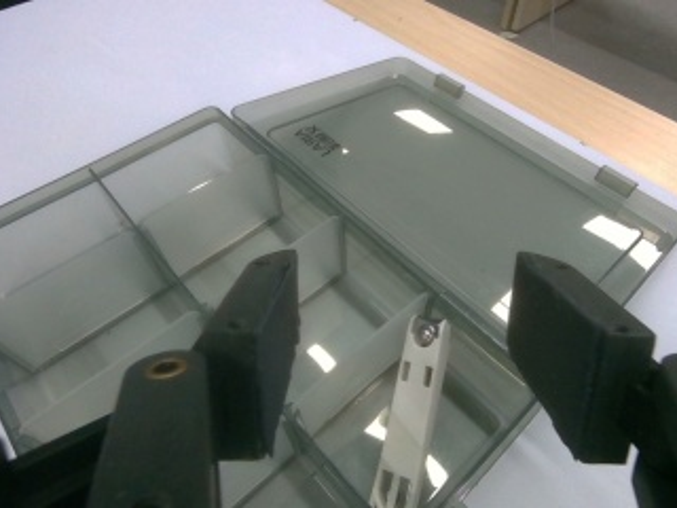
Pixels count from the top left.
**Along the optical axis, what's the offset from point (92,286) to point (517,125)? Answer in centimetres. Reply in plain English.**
Estimated 7.6 cm.

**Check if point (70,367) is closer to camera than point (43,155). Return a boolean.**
True

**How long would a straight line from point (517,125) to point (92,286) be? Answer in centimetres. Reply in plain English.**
23.0 cm or so.

